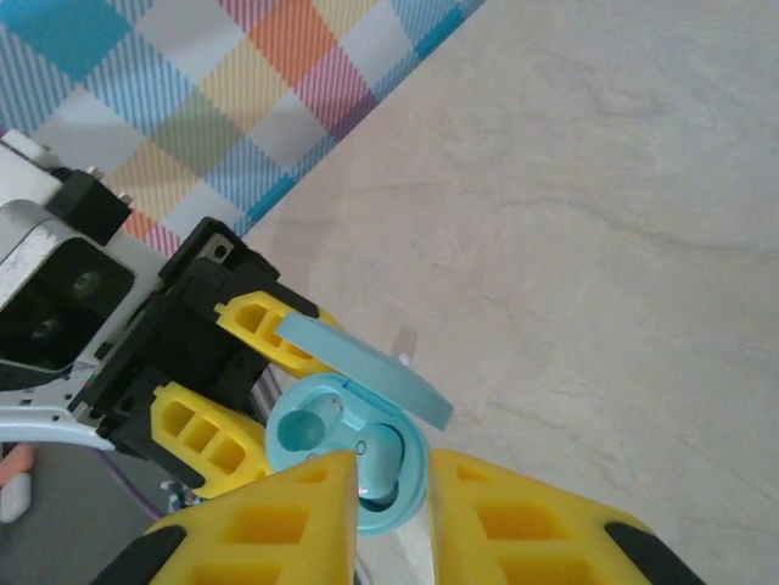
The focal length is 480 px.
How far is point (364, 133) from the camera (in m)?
0.64
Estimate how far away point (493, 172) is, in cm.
50.6
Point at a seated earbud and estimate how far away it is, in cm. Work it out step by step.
Position in the image: (381, 453)
Edges: (379, 424), (379, 508)
Apparent span = 508 - 424 = 84 px
Real span: about 2.4 cm
Distance from the camera = focal length * real span / apparent span = 480 * 2.4 / 84 = 13.7 cm
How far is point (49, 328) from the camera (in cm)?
14.1
